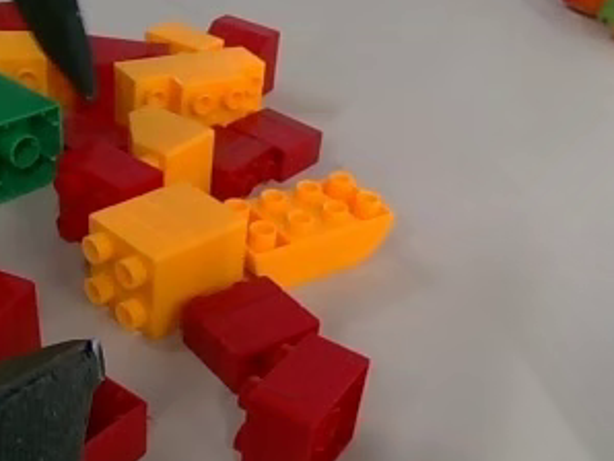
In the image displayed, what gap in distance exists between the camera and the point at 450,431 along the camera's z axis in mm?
230

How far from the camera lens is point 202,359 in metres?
0.241

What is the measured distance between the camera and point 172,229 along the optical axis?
0.245m

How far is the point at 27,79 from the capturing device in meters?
0.333

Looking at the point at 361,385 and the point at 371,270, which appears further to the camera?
the point at 371,270

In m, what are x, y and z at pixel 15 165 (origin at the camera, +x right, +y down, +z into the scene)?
(-0.101, -0.022, 0.291)

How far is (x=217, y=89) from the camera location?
339 mm

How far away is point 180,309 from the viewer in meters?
0.247

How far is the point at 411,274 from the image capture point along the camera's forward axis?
296mm

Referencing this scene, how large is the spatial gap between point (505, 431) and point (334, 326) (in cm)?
6.5

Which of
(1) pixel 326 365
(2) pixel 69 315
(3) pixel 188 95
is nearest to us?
(1) pixel 326 365

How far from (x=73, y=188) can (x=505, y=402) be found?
15.2 cm

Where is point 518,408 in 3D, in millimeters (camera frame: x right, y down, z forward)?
(64, 54, 241)

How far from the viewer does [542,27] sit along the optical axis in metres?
0.571

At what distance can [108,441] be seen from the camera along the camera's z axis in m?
0.189

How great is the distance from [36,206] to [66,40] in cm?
6.3

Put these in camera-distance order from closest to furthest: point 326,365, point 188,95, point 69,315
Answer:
point 326,365 < point 69,315 < point 188,95

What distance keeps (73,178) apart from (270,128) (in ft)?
0.320

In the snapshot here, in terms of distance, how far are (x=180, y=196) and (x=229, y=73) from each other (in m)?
0.102

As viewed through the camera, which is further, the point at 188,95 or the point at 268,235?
the point at 188,95

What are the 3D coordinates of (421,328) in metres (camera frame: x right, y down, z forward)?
(0.038, 0.033, 0.270)

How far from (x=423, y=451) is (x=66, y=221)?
14.1cm

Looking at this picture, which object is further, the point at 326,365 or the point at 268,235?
the point at 268,235
